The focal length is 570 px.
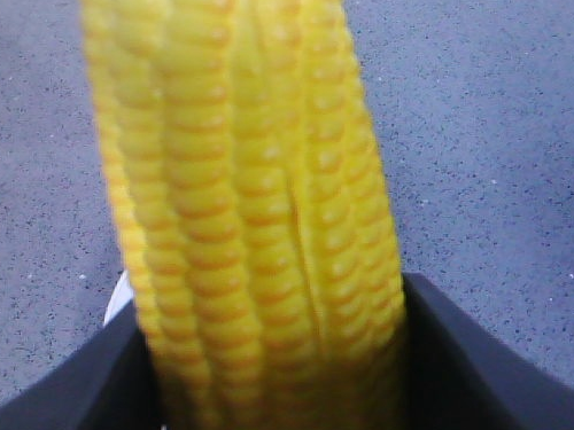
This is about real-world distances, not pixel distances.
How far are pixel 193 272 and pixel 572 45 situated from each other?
474 mm

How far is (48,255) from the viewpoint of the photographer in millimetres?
429

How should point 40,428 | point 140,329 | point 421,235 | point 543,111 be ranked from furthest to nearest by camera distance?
1. point 543,111
2. point 421,235
3. point 140,329
4. point 40,428

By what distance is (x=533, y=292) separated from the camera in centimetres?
38.9

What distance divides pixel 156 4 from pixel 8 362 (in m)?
0.39

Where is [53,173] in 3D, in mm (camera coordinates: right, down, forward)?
(-188, -33, 457)

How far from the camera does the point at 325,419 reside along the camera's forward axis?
97 mm

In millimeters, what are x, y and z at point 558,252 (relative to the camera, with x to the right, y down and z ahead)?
(186, 26, 398)

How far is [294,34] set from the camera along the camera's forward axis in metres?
0.08

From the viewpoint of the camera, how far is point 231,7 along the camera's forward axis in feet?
0.25

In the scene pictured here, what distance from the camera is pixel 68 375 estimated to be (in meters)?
0.08

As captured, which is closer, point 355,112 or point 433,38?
point 355,112

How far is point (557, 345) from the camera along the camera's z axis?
0.38m

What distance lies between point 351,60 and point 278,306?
0.04 metres

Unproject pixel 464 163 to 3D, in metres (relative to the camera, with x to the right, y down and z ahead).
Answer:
(0.133, -0.039, 0.429)

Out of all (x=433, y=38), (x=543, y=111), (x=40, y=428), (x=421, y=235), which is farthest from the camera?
(x=433, y=38)

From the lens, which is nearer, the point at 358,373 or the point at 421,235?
the point at 358,373

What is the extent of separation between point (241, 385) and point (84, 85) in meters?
0.45

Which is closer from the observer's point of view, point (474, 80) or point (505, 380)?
point (505, 380)

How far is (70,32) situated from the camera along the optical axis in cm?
51.2

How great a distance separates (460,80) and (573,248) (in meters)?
0.15

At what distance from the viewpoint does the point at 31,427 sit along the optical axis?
71mm

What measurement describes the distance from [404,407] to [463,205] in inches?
12.96
